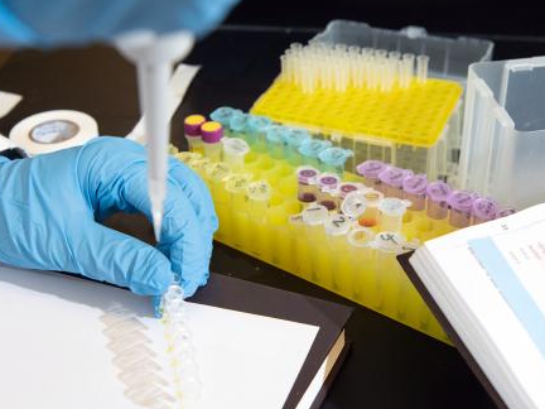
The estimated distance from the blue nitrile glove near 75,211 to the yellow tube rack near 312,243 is 0.131 metres.
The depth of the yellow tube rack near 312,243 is 0.634 metres.
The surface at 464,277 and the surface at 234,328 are 0.124 metres apart.
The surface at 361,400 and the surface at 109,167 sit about 0.190 metres from each other.
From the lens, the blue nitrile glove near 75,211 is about 0.615 metres away.
